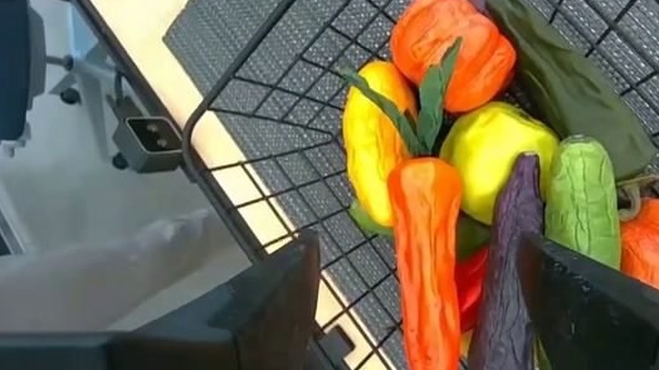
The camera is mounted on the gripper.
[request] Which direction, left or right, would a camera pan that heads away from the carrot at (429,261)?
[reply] left
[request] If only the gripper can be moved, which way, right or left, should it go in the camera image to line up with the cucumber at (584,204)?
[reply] right
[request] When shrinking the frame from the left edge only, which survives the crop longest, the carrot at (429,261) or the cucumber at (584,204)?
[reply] the cucumber
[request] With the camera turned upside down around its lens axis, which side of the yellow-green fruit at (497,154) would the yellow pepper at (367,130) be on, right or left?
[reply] right
